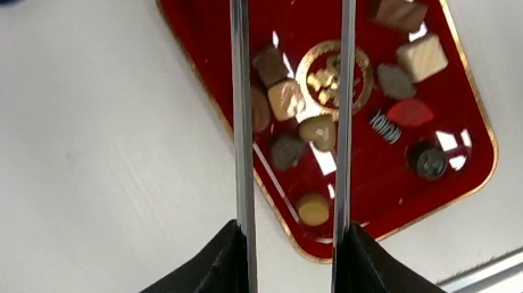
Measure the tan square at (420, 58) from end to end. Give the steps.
Real span ≈ 2.8 cm
Edges: (403, 67), (441, 48)
Span in pixels = sqrt((441 - 403)^2 + (67 - 48)^2) = 42 px
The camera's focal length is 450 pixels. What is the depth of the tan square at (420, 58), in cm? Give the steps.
Depth = focal length * real span / span in pixels = 450 * 2.8 / 42 = 30.0 cm
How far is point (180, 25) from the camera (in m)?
0.284
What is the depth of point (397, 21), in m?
0.295
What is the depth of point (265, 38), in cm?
30.5
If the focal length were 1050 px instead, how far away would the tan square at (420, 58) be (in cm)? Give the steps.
Depth = focal length * real span / span in pixels = 1050 * 2.8 / 42 = 70.0 cm
